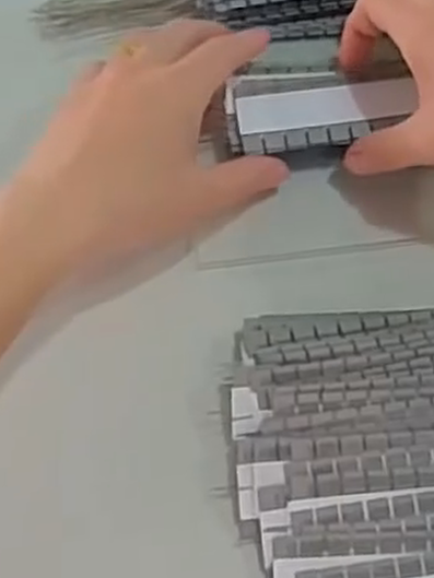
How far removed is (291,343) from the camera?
38.7cm

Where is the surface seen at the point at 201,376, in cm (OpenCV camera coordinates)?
(-0.6, 3.8, 40.5)

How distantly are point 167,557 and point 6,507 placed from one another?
7.1 centimetres

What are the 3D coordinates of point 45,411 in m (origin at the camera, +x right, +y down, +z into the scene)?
(-0.073, 0.051, 0.399)

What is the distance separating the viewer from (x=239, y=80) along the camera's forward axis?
16.71 inches

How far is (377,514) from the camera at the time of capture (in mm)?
372

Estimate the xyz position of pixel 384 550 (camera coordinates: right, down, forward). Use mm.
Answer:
(69, 105, 370)

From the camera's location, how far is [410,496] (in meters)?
0.373

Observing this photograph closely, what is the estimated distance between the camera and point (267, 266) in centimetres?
42.6

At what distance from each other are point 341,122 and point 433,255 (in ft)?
0.260

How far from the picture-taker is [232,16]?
44.4 cm

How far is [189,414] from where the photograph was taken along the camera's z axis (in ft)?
1.306

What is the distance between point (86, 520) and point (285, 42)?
0.256 meters

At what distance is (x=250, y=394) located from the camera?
38.2cm

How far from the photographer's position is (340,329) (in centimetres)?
38.9
